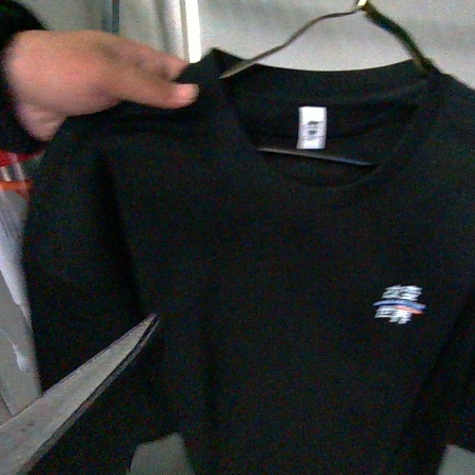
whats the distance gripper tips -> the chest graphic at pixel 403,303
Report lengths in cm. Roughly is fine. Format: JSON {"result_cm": 26}
